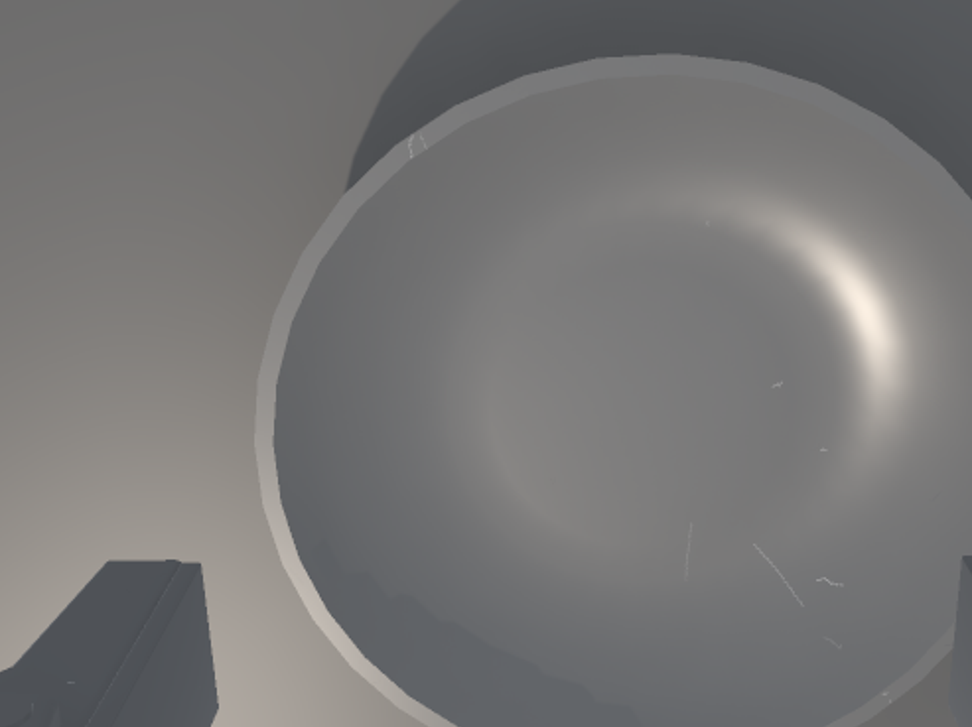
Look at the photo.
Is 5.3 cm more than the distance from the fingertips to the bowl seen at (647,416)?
No
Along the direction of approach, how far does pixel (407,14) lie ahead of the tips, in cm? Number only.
9.4
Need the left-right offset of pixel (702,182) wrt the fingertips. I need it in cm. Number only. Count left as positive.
-2.1
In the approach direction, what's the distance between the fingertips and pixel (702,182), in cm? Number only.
8.8
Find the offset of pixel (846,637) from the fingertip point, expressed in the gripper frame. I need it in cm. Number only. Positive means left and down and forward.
[-4.8, +5.3, +7.9]
